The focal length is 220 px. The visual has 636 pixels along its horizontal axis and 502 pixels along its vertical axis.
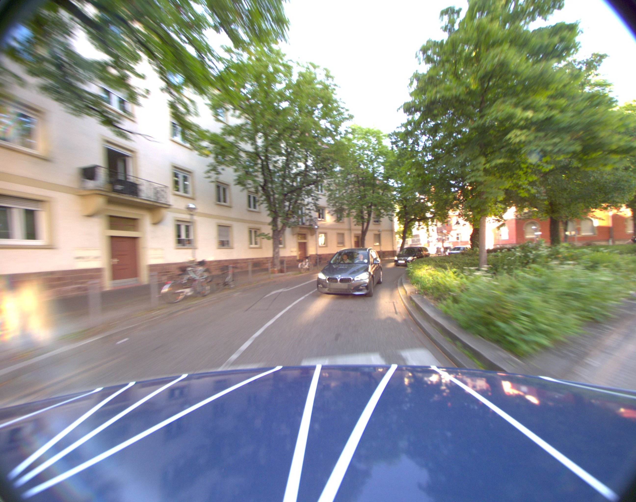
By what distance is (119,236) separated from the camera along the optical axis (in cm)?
981

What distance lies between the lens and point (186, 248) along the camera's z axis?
519 inches

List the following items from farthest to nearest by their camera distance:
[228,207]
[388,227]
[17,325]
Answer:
[388,227] > [228,207] > [17,325]

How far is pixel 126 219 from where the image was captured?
10113 mm

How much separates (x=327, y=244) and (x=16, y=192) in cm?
2185

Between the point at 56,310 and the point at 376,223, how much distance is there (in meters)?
29.9

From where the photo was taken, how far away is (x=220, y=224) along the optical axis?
15347 millimetres

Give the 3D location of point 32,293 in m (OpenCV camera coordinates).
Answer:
(-9.27, 1.29, 7.22)

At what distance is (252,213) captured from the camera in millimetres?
18182

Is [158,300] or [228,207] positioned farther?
[228,207]

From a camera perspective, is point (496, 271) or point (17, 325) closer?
point (17, 325)

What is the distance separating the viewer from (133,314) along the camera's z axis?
6.27m

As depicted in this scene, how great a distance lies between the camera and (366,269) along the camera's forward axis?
759 cm

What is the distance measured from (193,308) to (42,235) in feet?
19.9

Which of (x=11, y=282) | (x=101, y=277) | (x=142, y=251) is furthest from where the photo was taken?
(x=142, y=251)

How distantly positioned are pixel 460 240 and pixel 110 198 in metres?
53.6

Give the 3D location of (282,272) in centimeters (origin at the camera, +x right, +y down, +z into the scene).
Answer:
(-246, 132, 1507)

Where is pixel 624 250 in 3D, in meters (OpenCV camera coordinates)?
(21.09, -0.20, 15.43)

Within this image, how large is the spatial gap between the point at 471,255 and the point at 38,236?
1814 cm

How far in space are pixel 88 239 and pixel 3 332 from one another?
16.2 ft

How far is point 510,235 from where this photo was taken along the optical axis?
3615 centimetres

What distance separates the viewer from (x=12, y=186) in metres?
6.88

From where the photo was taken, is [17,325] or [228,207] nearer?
[17,325]
